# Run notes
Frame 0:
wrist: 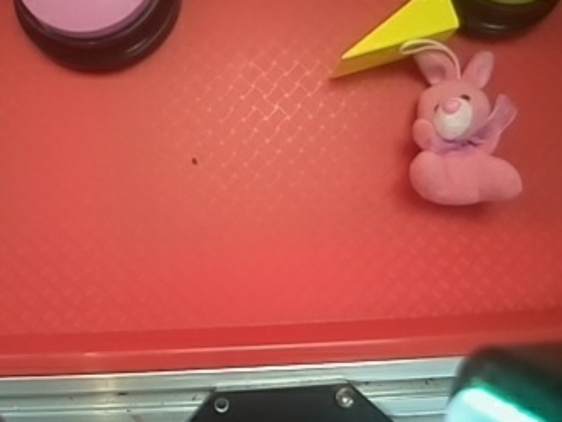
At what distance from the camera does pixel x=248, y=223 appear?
0.295m
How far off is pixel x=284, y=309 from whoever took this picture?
0.294m
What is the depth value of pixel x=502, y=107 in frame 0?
0.278m
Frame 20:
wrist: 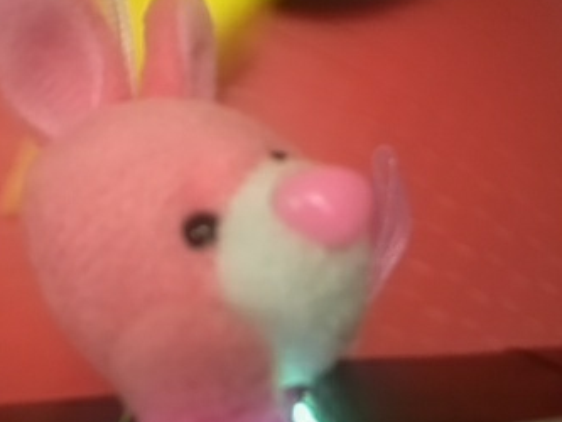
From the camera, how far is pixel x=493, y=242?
0.140m
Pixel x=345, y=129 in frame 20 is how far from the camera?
0.134m
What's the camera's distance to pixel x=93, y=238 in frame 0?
0.287m
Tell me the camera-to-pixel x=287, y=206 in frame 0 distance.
0.298m
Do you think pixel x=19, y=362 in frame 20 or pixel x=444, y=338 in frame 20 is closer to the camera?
pixel x=19, y=362 in frame 20
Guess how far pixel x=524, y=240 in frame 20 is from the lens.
0.142m
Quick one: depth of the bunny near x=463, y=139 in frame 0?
0.277m
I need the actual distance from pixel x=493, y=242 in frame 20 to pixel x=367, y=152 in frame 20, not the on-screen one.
0.039m
